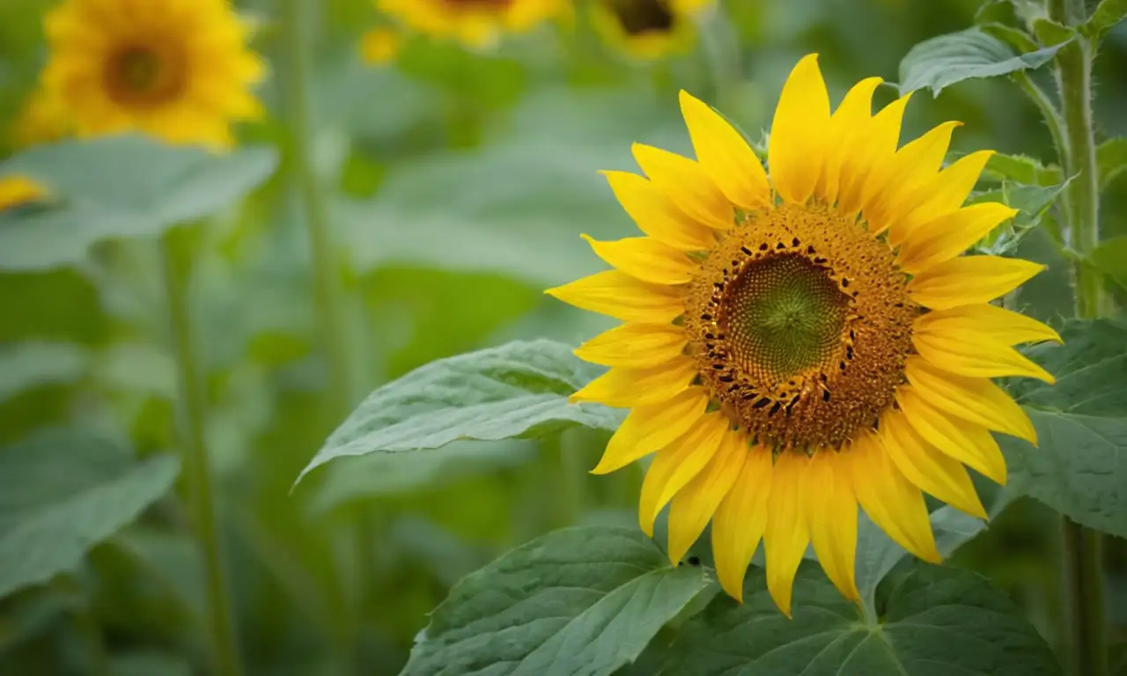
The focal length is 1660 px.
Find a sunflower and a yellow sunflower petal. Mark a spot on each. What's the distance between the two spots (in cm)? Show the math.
Sunflower: at (805, 334), depth ~ 50.1 cm
Yellow sunflower petal: at (785, 526), depth ~ 47.2 cm
Offset in the image plane ~ 5.6 cm
Depth offset = 50.1 - 47.2 = 2.9 cm
Total distance = sqrt(offset in the image plane**2 + depth offset**2) = sqrt(5.6**2 + 2.9**2) = 6.3 cm
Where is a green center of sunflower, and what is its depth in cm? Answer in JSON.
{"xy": [784, 316], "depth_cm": 50.5}
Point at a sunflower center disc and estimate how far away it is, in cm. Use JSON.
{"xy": [801, 326], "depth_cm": 50.1}
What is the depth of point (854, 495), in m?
0.471
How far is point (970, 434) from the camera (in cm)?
45.5
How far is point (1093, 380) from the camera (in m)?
0.474
